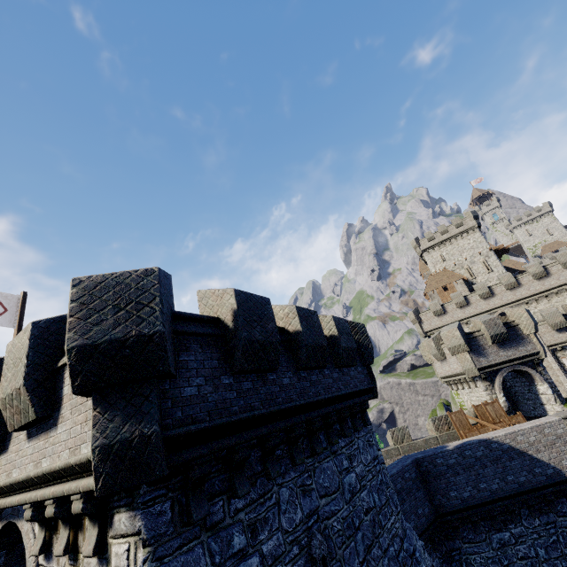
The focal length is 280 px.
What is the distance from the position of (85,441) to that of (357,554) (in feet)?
24.2

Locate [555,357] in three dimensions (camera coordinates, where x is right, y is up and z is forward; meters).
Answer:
(28.49, -7.76, 29.75)

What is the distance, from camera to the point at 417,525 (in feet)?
43.4

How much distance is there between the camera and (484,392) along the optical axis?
2048 centimetres

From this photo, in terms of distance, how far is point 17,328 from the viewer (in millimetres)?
10969

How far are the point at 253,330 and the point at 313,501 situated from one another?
4.51m

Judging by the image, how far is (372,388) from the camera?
11.8m

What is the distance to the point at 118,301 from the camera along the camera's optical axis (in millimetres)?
4516

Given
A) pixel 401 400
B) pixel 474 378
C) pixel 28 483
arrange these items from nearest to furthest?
pixel 28 483 < pixel 474 378 < pixel 401 400

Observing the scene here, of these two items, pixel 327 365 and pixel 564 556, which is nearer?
pixel 327 365

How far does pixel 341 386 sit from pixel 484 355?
17.2 metres

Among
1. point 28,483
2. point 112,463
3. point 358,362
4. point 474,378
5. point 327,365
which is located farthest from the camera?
point 474,378

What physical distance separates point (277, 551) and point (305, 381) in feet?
11.7

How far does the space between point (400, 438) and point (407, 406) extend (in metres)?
64.8

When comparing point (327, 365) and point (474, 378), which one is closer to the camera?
point (327, 365)

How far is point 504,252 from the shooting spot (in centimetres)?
5297

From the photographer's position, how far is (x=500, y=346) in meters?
21.0

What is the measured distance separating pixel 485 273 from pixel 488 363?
35088mm

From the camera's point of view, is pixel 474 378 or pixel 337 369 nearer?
pixel 337 369

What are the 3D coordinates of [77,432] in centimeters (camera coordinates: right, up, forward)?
(-328, -237, 451)

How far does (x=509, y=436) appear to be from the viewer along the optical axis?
15.4 metres

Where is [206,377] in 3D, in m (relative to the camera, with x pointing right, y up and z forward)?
(-1.45, -1.78, 5.36)

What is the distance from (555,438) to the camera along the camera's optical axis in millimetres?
15094
